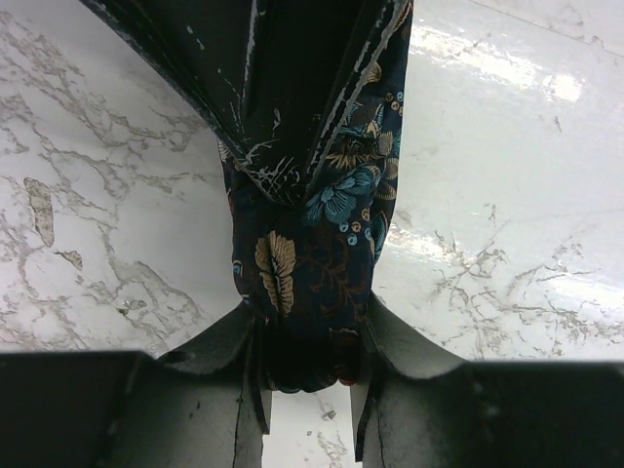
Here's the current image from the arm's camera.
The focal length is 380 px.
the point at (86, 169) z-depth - 14.0 cm
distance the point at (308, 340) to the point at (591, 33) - 13.7 cm
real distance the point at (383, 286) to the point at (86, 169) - 12.2 cm
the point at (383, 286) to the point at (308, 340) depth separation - 5.3 cm
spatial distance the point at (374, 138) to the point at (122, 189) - 9.5 cm
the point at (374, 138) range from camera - 12.1 cm
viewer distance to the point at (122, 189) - 14.3 cm
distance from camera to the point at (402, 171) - 14.1 cm
